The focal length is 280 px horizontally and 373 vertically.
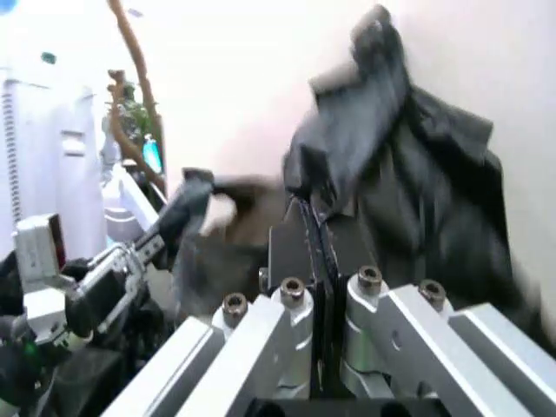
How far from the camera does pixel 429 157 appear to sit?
0.397 metres

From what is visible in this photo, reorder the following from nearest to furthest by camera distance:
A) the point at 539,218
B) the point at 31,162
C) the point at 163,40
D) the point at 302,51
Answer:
the point at 539,218, the point at 302,51, the point at 163,40, the point at 31,162

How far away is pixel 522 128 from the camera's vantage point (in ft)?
1.237

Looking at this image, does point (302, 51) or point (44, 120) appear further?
point (44, 120)

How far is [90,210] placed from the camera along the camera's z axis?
3.898 ft

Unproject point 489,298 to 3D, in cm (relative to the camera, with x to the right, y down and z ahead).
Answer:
(28.3, 8.5, 36.4)

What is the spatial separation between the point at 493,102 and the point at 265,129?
1.257ft

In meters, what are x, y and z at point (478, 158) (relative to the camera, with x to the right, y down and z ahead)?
(0.263, -0.051, 0.358)

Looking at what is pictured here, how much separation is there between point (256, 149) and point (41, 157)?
3.095 feet

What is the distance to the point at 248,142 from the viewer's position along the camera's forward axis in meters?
0.613

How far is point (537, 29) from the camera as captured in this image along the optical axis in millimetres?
364

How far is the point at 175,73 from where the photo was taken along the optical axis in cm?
71.0

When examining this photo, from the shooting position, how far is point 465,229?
1.229 feet

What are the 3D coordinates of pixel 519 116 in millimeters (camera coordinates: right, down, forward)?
(335, -97, 378)

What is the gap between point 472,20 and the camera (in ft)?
1.308

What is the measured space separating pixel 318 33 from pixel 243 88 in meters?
0.180

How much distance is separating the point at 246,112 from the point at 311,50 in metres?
0.168

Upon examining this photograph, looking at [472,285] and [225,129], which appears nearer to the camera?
[472,285]

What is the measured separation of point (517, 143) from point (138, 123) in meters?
1.212

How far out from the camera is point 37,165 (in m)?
1.038

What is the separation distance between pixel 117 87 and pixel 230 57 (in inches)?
30.84

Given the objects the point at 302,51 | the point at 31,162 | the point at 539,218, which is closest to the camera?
the point at 539,218

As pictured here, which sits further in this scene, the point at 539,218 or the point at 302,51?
the point at 302,51
